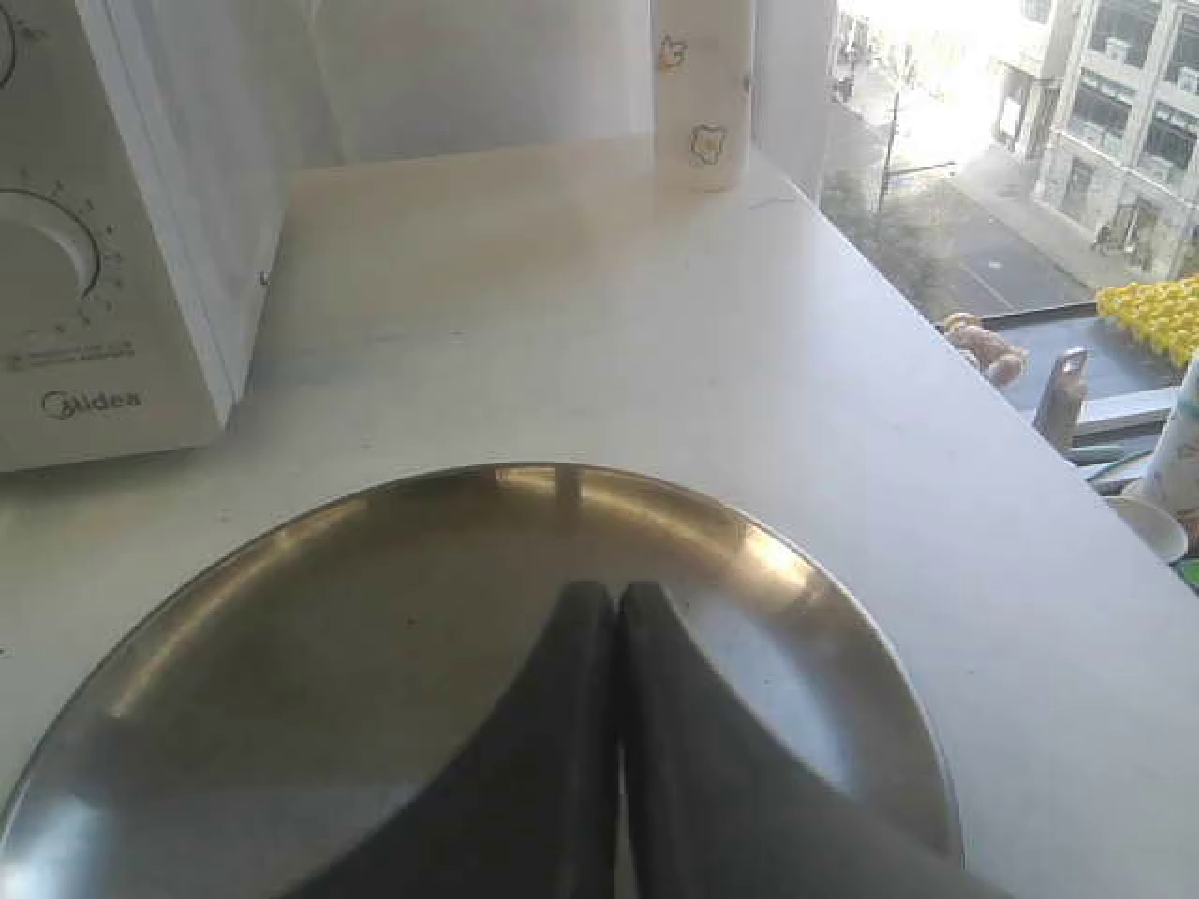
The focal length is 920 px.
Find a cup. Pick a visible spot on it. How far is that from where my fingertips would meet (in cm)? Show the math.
Where the fingertips would meet: pixel (593, 654), depth ≈ 12.0 cm
Cup: pixel (703, 87), depth ≈ 61.4 cm
Ahead = object depth − fingertip depth = 61.4 − 12.0 = 49.4 cm
Right of the fingertips ≈ 7.1 cm
Down from the fingertips ≈ -24.5 cm
Total distance = √(ahead² + right² + down²) = √(49.4² + 7.1² + (-24.5)²) = 55.6 cm
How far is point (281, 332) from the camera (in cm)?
50.3
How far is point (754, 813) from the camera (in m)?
0.070
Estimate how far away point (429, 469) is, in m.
0.403
